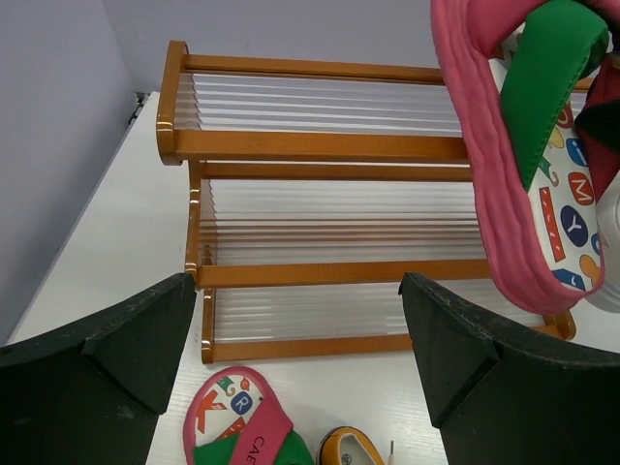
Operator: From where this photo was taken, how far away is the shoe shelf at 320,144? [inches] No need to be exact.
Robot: Approximately 11 inches
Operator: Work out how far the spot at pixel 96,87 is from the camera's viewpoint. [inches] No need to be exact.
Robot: Approximately 23 inches
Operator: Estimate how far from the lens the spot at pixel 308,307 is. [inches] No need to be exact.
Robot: Approximately 20 inches
